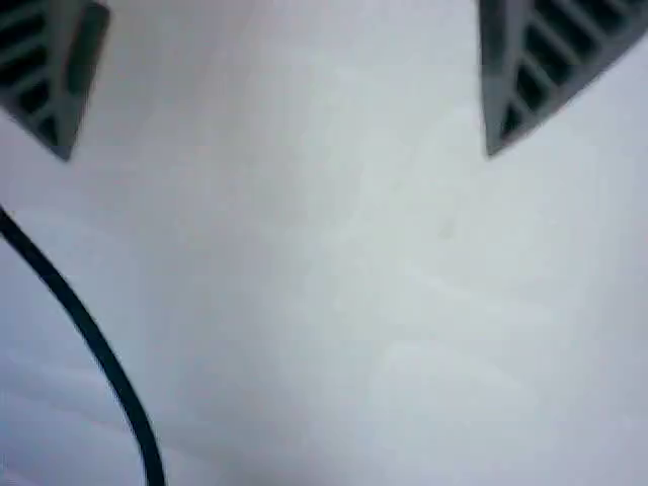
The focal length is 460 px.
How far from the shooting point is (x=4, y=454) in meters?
0.21

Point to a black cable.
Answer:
(91, 345)
